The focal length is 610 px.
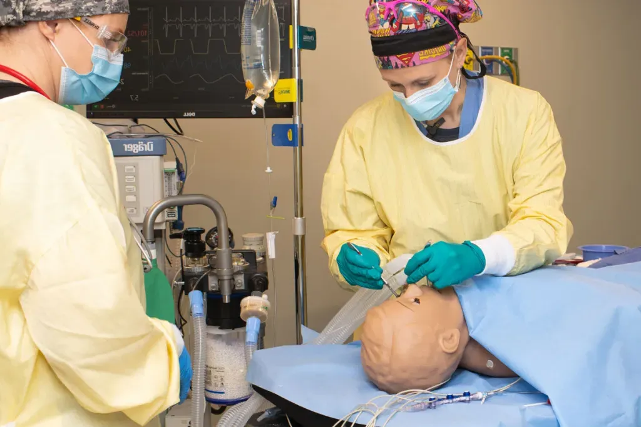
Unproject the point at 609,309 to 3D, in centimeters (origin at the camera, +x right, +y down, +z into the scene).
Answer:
(64, 21, 134)

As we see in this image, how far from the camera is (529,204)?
5.16 ft

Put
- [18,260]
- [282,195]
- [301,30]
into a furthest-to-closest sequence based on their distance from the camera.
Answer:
[282,195] > [301,30] > [18,260]

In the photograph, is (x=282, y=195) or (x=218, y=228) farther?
(x=282, y=195)

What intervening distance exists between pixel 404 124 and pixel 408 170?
5.4 inches

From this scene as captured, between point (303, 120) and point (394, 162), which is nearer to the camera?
point (394, 162)

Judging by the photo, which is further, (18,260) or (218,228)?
(218,228)

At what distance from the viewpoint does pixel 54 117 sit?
936mm

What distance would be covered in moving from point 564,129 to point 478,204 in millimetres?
2270

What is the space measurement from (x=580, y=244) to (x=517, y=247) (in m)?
2.53

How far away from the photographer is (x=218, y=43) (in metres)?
2.55

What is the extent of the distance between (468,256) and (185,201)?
82 cm

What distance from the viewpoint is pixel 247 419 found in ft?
4.79

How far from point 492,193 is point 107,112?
1.65m

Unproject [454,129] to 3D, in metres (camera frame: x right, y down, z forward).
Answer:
(0.37, -0.24, 1.70)

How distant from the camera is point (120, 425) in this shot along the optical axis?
3.55 ft

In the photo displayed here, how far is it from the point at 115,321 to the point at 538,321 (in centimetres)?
93

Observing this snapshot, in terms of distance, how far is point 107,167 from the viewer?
1009 mm

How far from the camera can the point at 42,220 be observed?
0.88 meters

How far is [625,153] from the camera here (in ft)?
12.3

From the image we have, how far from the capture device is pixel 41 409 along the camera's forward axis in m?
0.98

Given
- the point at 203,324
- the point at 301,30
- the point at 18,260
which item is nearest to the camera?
the point at 18,260

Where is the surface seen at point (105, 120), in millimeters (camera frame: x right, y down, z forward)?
(-942, -406, 2666)
